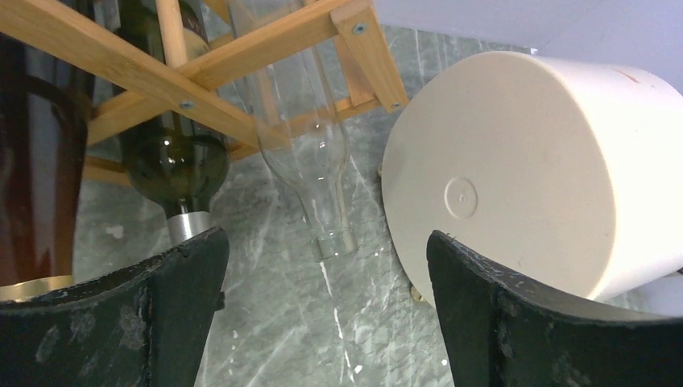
Prompt: If the right half of the photo were blacked out, could you still see the green wine bottle seen at [174, 153]?
Response: Yes

Prompt: If the wrist camera were remounted upside down, on which side of the gripper would the dark labelled bottle seen at [46, 86] show up in its photos, left or right?
Response: Right

Prompt: Would nudging the camera rightward bring the green wine bottle seen at [174, 153] closer to the middle of the view?
Response: No

